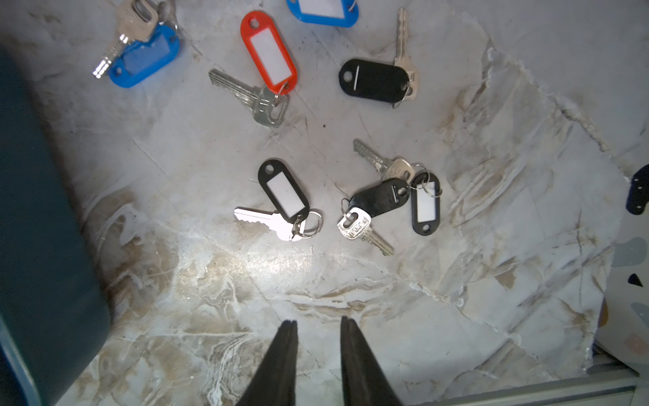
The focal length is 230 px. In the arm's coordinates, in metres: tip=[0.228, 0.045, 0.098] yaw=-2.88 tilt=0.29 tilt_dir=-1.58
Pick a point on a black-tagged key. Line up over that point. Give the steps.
Black-tagged key: at (284, 190)
Where the gripper would land: (313, 248)
Offset right in the image ≈ -0.021 m
Offset up in the image ≈ 0.045 m
Image right, in the arm's axes = (cos(yaw), sin(yaw)) = (cos(-2.88), sin(-2.88)) = (-0.966, -0.259)
Image up, in the arm's axes = (-sin(yaw), cos(yaw)) = (0.259, -0.966)
Move = offset right × image right + offset up × image up = -0.021 × (-0.966, -0.259) + 0.045 × (0.259, -0.966) = (0.032, -0.038) m
Target = tip + move = (0.228, 0.045) + (0.032, -0.038) = (0.260, 0.007) m
Length of the move = √(0.032² + (-0.038)²) = 0.050 m
Lined up before the move (within 0.02 m)? 0.050 ≥ 0.02, so no
